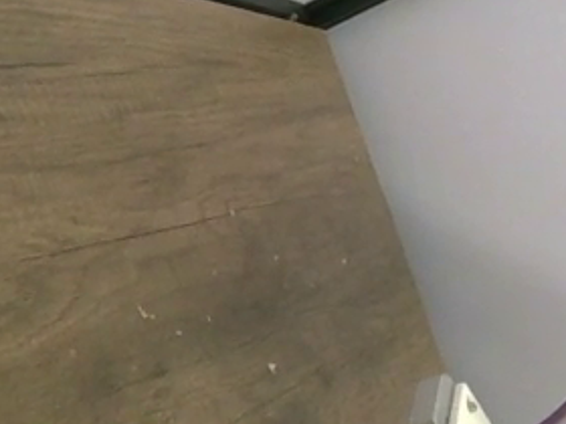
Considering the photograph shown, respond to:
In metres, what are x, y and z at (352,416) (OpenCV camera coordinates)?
(0.051, 0.153, 0.594)

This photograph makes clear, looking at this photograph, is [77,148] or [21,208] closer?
[21,208]

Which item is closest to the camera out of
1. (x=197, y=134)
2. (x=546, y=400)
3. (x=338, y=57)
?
(x=197, y=134)

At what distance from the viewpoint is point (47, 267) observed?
372 millimetres

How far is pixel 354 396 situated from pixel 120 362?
0.856 ft

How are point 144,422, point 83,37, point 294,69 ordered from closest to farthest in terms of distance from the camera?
point 144,422 → point 83,37 → point 294,69

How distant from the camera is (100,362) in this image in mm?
382

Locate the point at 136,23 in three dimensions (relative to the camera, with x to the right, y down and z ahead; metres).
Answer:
(-0.096, -0.124, 0.514)

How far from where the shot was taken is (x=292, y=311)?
1.855 feet

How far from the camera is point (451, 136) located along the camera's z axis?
835 mm

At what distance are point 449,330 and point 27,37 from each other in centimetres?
58.2

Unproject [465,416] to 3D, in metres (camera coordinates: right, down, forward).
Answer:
(0.095, 0.107, 0.420)

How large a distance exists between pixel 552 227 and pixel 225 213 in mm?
407

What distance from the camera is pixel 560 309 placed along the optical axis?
2.639 ft

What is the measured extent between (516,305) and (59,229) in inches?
22.17

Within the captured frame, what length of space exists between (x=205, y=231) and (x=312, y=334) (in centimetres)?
13.1

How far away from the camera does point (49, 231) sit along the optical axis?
38.1cm

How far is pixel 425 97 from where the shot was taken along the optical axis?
843 mm

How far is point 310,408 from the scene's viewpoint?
1.783ft

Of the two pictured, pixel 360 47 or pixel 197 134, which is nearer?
pixel 197 134

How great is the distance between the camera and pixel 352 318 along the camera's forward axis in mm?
652

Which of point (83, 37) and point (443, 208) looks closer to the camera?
point (83, 37)

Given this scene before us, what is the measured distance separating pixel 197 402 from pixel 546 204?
49.0cm
